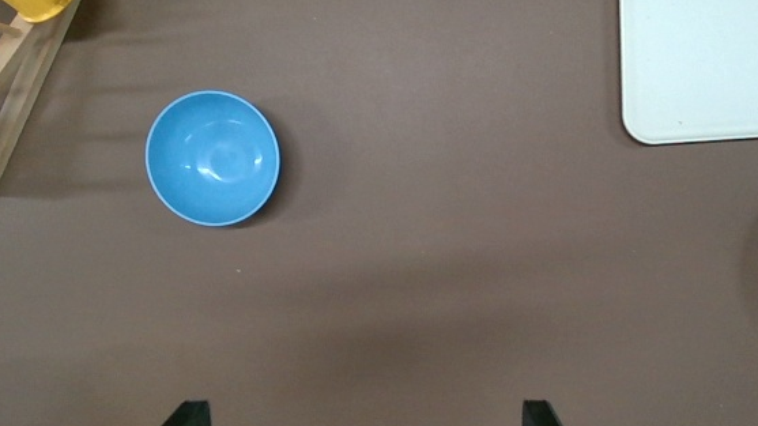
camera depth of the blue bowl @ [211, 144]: 55.8 cm
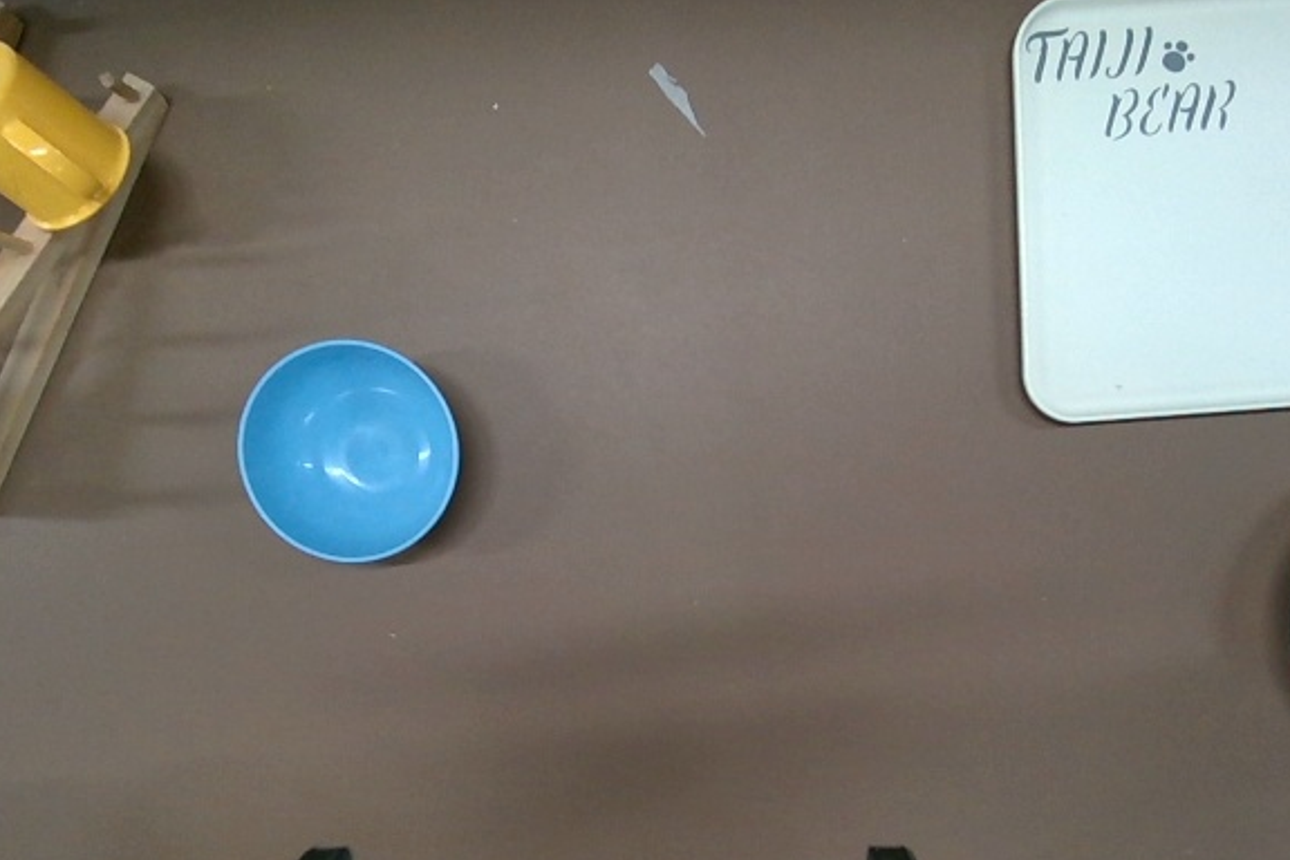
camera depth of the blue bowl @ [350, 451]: 56.2 cm
